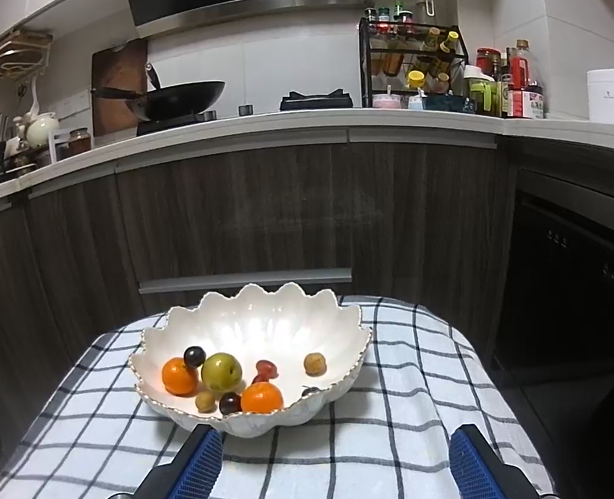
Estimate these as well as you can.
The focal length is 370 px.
Could you estimate how far the point at (341,94) is from the camera? -> Approx. 992 millimeters
How far off is the point at (135,272) from whoever took this picture? -> Approx. 941 millimeters
distance from camera to the point at (220,328)? -> Approx. 515 millimeters
